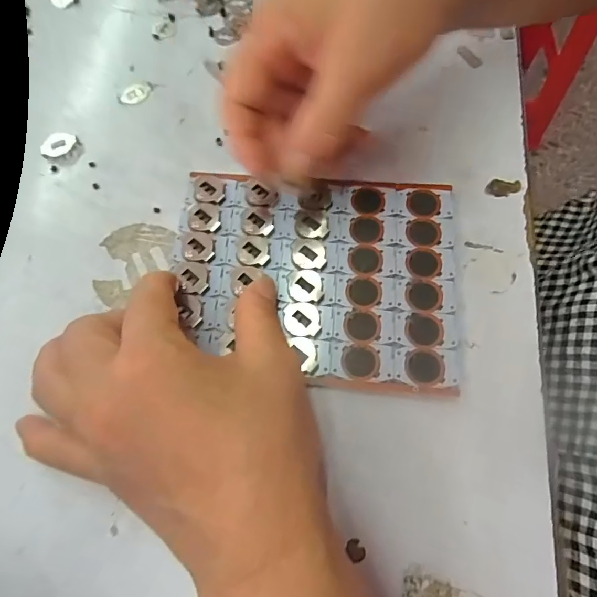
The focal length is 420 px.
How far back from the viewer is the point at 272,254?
22.4 cm

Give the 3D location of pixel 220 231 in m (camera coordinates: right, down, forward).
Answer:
(-0.043, -0.037, 0.230)

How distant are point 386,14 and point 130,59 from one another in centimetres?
19.5

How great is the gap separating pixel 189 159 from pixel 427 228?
14.4 cm

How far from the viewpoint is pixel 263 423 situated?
5.45 inches

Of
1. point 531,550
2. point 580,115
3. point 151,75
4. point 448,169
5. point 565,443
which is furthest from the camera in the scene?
point 580,115

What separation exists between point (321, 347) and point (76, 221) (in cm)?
15.7

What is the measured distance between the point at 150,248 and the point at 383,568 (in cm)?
19.2

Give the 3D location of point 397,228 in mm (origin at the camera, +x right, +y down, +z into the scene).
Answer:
(54, -38, 226)

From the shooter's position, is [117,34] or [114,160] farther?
[117,34]

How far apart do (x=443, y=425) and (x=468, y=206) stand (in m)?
0.120

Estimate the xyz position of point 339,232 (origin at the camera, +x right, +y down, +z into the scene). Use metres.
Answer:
(0.023, -0.036, 0.227)

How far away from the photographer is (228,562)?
0.128 meters

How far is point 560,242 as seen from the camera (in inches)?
11.35

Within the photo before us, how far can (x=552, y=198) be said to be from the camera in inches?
42.71

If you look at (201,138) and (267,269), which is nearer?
(267,269)

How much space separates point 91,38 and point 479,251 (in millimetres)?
293

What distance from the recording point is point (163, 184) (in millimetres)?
244

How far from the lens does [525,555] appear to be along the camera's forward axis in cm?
17.3

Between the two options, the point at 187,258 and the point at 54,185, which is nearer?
the point at 187,258

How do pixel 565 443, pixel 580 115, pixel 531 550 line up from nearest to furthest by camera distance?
pixel 531 550, pixel 565 443, pixel 580 115

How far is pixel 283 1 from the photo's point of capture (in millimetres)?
167

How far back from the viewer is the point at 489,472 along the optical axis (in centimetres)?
18.5
